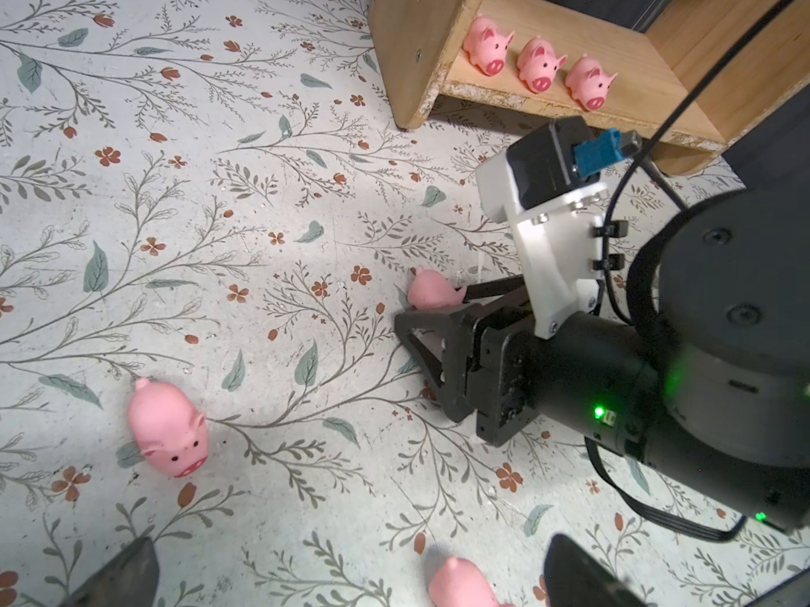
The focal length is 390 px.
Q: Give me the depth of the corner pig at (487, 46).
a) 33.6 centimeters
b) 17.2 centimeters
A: a
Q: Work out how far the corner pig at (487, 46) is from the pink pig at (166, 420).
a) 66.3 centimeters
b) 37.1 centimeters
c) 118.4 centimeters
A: b
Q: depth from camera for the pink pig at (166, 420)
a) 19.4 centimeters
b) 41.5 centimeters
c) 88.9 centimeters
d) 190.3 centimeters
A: a
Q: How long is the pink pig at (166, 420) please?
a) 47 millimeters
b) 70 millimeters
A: a
